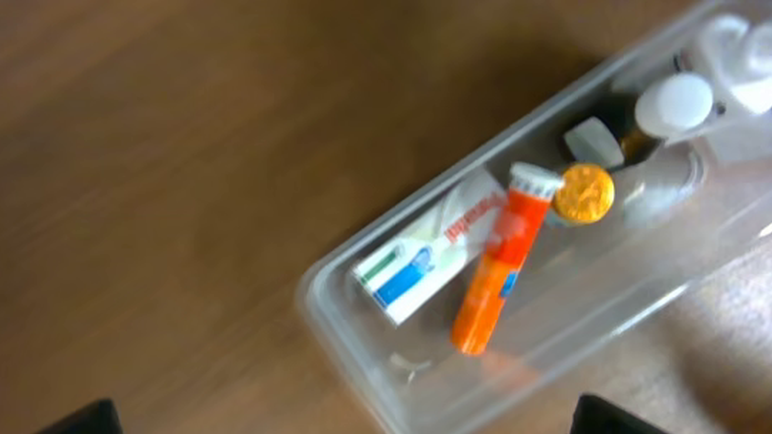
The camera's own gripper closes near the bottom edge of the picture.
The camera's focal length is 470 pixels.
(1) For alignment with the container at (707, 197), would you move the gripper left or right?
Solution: right
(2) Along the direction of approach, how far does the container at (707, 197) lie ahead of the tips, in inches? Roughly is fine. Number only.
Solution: 11
